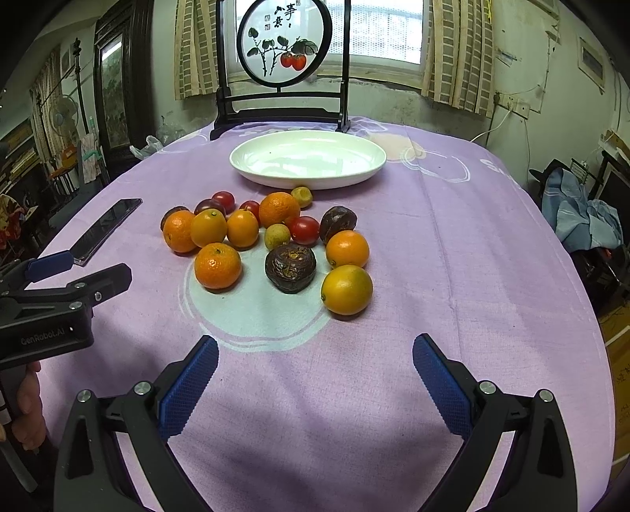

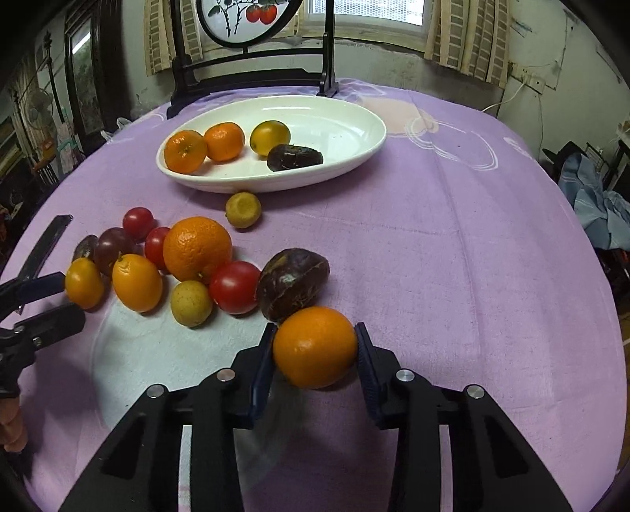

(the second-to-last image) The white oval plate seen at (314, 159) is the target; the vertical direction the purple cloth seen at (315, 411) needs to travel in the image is up.
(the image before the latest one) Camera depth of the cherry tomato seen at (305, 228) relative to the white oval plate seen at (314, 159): closer.
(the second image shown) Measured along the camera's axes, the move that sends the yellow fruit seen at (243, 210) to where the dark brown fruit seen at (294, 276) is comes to 0.041 m to the right, 0.044 m down and 0.053 m back.
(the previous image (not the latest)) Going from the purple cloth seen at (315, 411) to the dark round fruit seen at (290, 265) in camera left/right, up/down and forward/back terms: 0.021 m to the left, 0.094 m up and 0.062 m forward.
